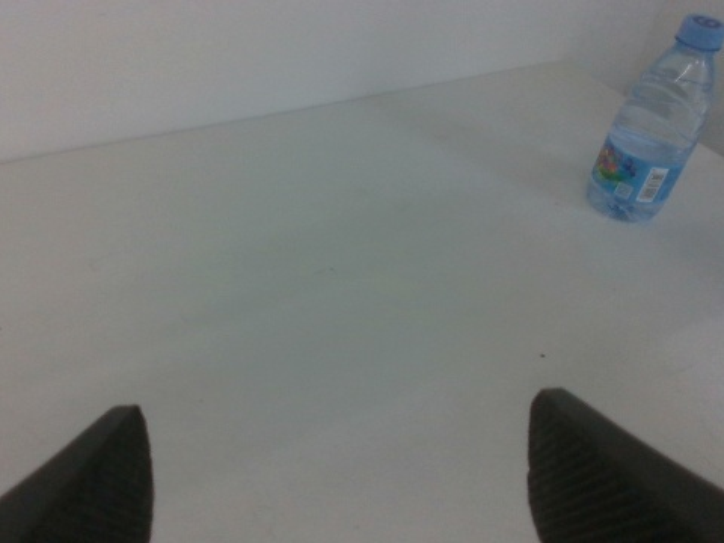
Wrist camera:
Input: Guess how far the spot at pixel 688,136 is from the lens. (Unit: inches) Return JSON.
Output: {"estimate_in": 21}
Input: Guess how far the spot at pixel 706,414 is from the lens. (Unit: inches) Return JSON.
Output: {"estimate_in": 18}
Input: Guess how far the spot at pixel 503,516 is from the lens. (Unit: inches) Return JSON.
Output: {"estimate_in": 15}
Input: Guess how far the spot at pixel 481,145 is from the lens. (Unit: inches) Return JSON.
Output: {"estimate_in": 28}
Input: Guess how far the spot at pixel 124,65 is from the lens. (Unit: inches) Return JSON.
Output: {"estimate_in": 21}
Input: Guess how far the spot at pixel 71,109 is from the lens. (Unit: inches) Return JSON.
Output: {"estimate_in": 21}
Input: What's the camera depth reading for the spot at pixel 527,352 in inches? Return JSON.
Output: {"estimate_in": 19}
